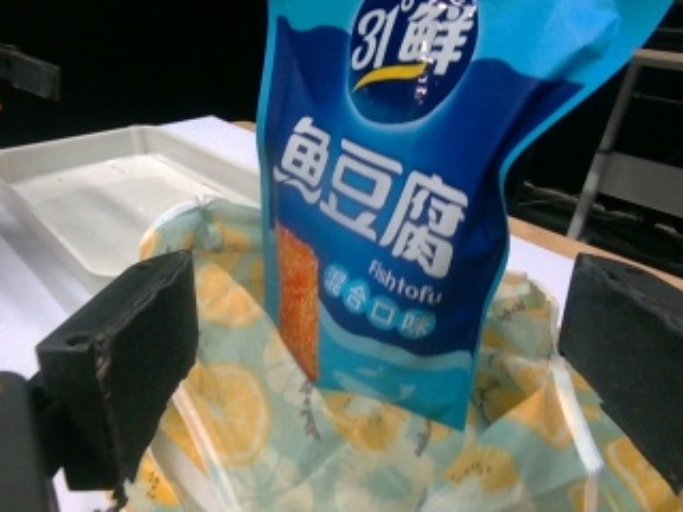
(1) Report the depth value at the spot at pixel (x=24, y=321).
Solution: 323 millimeters.
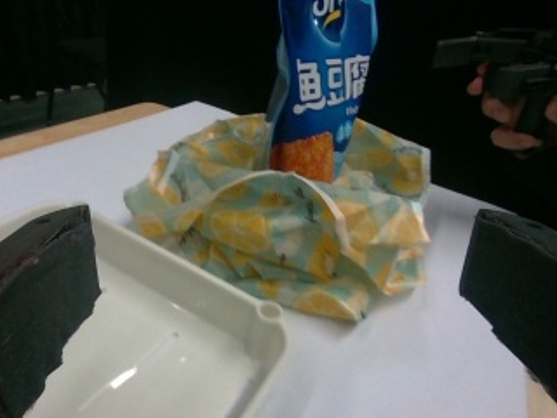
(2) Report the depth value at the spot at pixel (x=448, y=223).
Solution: 444 millimeters.
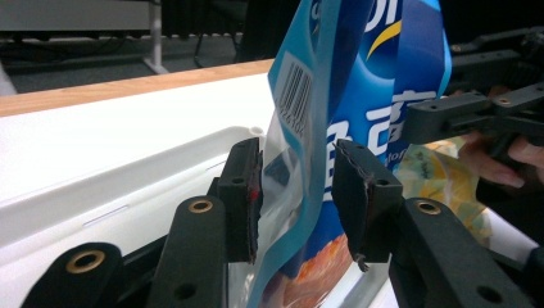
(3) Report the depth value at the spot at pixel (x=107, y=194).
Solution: 224 millimeters.
